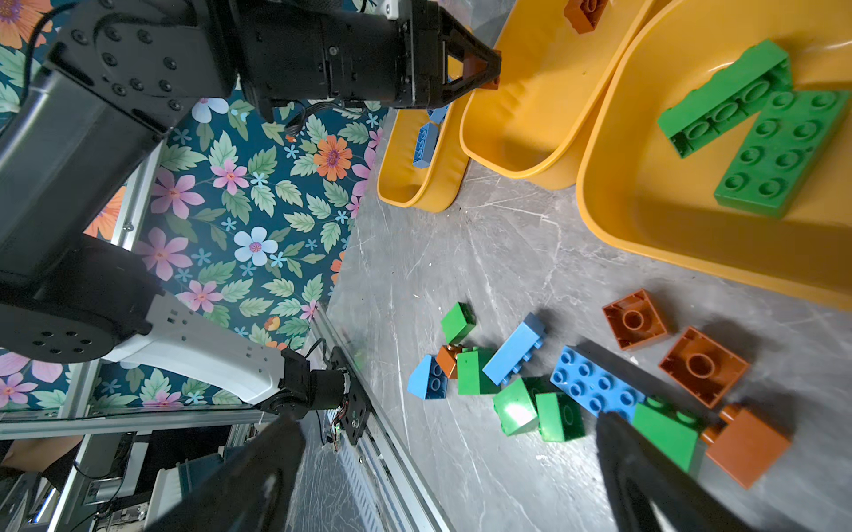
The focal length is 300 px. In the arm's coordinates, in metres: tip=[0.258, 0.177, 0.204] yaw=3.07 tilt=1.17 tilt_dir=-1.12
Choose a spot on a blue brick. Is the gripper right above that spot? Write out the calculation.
Blue brick: at (593, 386)
Spot straight below the gripper: (634, 417)
Gap right in the picture ≈ -0.027 m
Gap up in the picture ≈ 0.019 m
Picture right, in the arm's axes = (cos(yaw), sin(yaw)) = (cos(3.07), sin(3.07)) = (-0.997, 0.072)
Picture up, in the arm's axes = (-sin(yaw), cos(yaw)) = (-0.072, -0.997)
Move = gap right * picture right + gap up * picture up = -0.027 * (-0.997, 0.072) + 0.019 * (-0.072, -0.997) = (0.026, -0.021) m
Goal = tip + move = (0.258, 0.177) + (0.026, -0.021) = (0.284, 0.156) m
Distance to move = sqrt(0.026^2 + (-0.021)^2) = 0.033 m
Lined up (within 0.02 m)? 0.033 >= 0.02, so no
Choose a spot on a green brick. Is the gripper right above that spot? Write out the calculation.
Green brick: at (560, 420)
Spot straight below the gripper: (634, 417)
Gap right in the picture ≈ -0.051 m
Gap up in the picture ≈ -0.002 m
Picture right, in the arm's axes = (cos(yaw), sin(yaw)) = (cos(3.07), sin(3.07)) = (-0.997, 0.072)
Picture up, in the arm's axes = (-sin(yaw), cos(yaw)) = (-0.072, -0.997)
Move = gap right * picture right + gap up * picture up = -0.051 * (-0.997, 0.072) + (-0.002) * (-0.072, -0.997) = (0.051, -0.002) m
Goal = tip + move = (0.258, 0.177) + (0.051, -0.002) = (0.309, 0.175) m
Distance to move = sqrt(0.051^2 + (-0.002)^2) = 0.051 m
Lined up (within 0.02 m)? 0.051 >= 0.02, so no
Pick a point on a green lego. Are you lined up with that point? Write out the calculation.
Green lego: at (732, 96)
Spot straight below the gripper: (634, 417)
Gap right in the picture ≈ 0.105 m
Gap up in the picture ≈ 0.168 m
Picture right, in the arm's axes = (cos(yaw), sin(yaw)) = (cos(3.07), sin(3.07)) = (-0.997, 0.072)
Picture up, in the arm's axes = (-sin(yaw), cos(yaw)) = (-0.072, -0.997)
Move = gap right * picture right + gap up * picture up = 0.105 * (-0.997, 0.072) + 0.168 * (-0.072, -0.997) = (-0.117, -0.160) m
Goal = tip + move = (0.258, 0.177) + (-0.117, -0.160) = (0.141, 0.017) m
Distance to move = sqrt((-0.117)^2 + (-0.160)^2) = 0.198 m
Lined up (within 0.02 m)? 0.198 >= 0.02, so no
